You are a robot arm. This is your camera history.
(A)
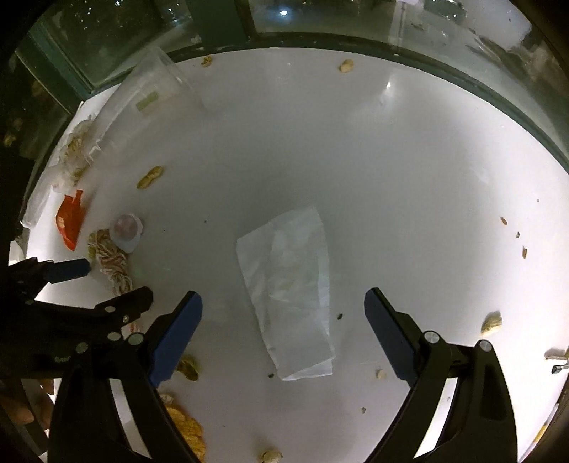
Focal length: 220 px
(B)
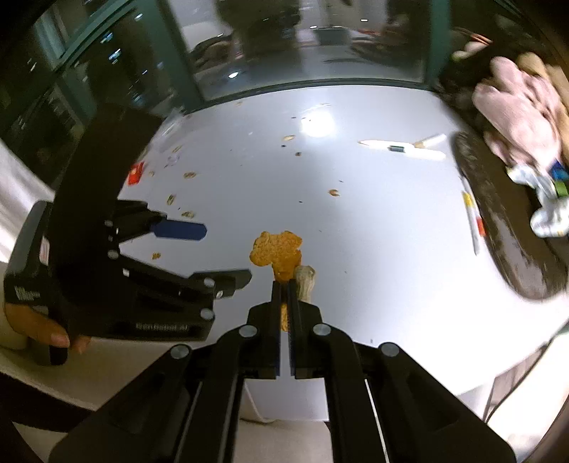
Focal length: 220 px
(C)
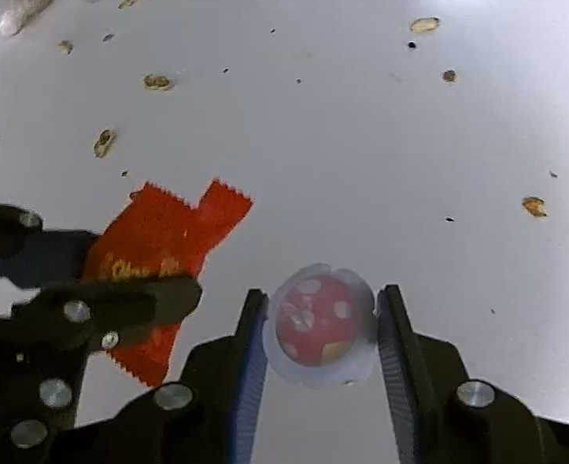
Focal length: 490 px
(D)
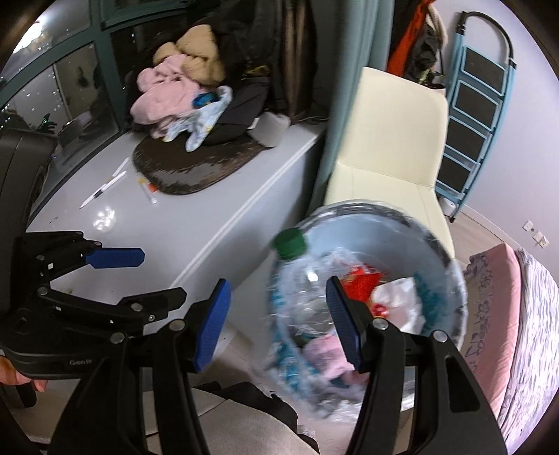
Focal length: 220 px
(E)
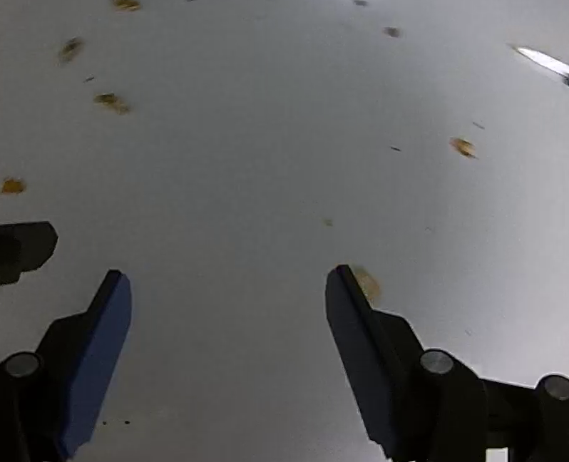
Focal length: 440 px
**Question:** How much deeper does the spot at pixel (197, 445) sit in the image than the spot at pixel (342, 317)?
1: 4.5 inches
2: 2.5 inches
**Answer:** 1

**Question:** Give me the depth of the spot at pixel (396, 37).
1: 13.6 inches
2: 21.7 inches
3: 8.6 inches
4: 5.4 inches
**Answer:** 1

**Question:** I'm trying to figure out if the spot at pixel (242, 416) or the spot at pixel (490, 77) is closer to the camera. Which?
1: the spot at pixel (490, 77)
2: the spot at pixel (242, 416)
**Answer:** 2

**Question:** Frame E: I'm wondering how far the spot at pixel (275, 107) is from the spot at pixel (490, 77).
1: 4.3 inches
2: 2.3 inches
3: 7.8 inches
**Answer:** 3

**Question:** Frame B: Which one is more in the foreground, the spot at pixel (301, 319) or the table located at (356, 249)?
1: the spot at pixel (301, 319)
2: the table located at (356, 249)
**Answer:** 1

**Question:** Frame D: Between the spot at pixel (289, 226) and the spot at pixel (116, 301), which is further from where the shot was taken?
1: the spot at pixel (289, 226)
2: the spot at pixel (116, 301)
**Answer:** 1

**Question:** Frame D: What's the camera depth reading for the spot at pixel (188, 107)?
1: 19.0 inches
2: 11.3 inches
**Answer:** 1

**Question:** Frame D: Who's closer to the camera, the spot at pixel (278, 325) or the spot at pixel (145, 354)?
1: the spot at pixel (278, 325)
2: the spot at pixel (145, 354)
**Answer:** 2

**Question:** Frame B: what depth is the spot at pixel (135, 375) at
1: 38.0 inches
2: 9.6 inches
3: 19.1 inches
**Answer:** 2

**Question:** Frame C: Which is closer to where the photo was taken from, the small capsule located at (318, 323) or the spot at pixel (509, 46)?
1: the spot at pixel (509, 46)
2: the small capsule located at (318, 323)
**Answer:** 2

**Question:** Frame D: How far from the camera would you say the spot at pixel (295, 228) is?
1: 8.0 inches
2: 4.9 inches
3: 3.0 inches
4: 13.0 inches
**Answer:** 1

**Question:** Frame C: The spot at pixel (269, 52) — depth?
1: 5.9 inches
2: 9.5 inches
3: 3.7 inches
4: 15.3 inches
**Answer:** 4

